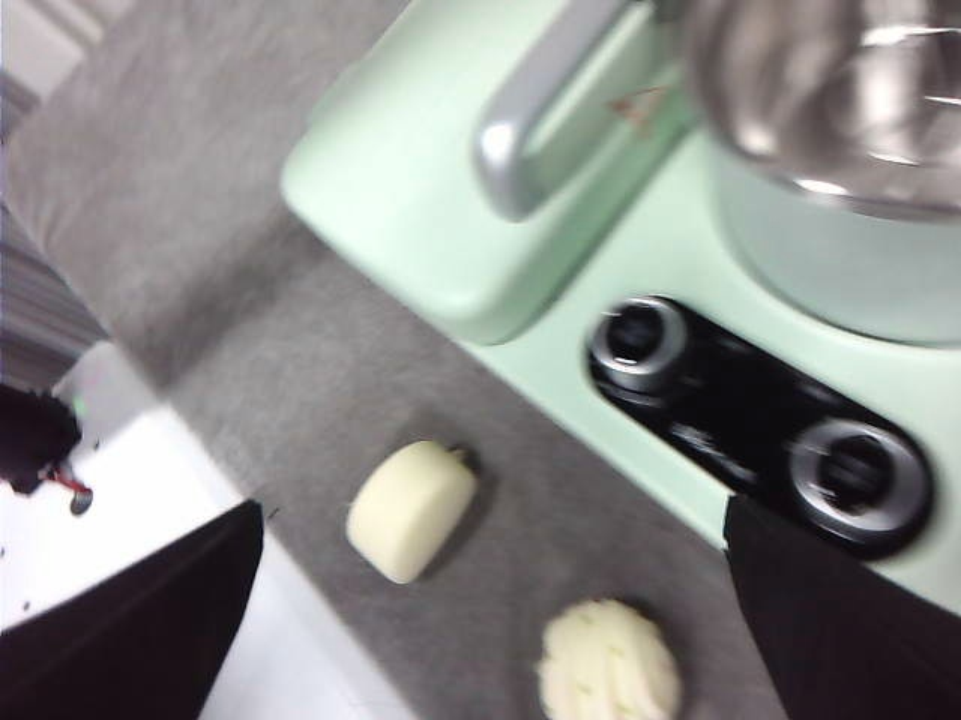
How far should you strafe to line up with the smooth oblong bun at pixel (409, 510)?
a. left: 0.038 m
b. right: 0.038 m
a
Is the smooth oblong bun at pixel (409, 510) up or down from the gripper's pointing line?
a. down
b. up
a
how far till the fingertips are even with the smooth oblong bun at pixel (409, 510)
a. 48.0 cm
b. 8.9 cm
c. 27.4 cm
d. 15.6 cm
d
